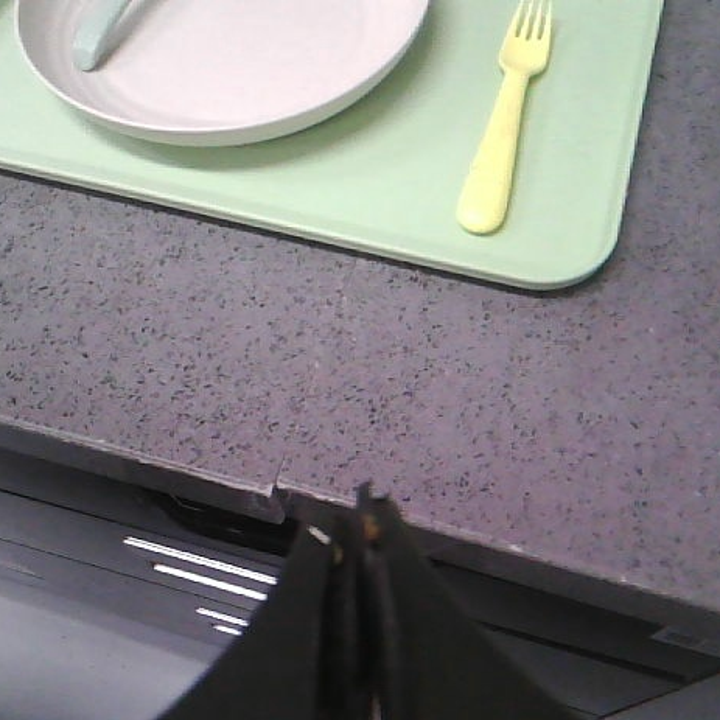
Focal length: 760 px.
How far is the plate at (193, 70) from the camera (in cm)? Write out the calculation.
True size ≈ 17.7 cm
Edges: (34, 73), (387, 73)
Size in the image = 387 − 34 = 353 px
Depth = focal length × true size / size in the image = 760 × 17.7 / 353 = 38.1 cm
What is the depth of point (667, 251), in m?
0.351
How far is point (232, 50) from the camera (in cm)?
42.8
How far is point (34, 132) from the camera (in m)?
0.407
